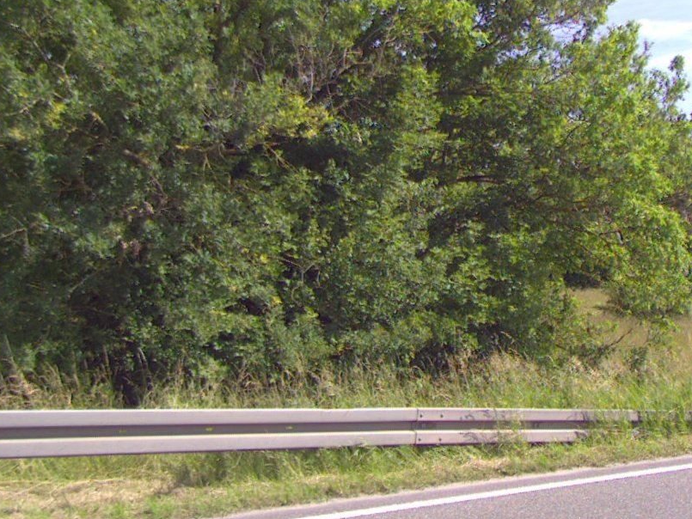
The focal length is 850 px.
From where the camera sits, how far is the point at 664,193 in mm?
14185

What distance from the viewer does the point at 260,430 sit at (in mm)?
6448

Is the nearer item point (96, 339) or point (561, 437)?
point (561, 437)

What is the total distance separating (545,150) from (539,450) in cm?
844

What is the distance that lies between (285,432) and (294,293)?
542 centimetres

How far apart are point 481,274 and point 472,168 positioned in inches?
129

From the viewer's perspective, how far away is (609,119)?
558 inches

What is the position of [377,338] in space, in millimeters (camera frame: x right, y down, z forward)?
(413, 976, 10918)

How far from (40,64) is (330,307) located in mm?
5478

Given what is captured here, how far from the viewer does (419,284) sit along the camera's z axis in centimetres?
1261

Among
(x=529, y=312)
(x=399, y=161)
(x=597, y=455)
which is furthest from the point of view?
(x=529, y=312)

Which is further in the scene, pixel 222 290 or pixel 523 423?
pixel 222 290

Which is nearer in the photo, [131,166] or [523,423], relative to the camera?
[523,423]

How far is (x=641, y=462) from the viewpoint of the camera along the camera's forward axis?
24.2 feet

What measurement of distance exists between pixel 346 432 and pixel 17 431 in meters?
2.50

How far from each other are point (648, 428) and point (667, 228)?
5348mm

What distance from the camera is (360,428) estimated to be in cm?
687

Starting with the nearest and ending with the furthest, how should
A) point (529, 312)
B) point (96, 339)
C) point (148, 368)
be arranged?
point (96, 339) < point (148, 368) < point (529, 312)

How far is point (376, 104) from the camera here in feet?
48.7

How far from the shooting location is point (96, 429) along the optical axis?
5.86 m

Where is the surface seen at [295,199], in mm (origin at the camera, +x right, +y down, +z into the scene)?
(-695, -773, 11506)

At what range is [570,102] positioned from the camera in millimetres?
15440

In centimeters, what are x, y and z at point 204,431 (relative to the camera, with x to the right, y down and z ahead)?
(-104, 122, 620)
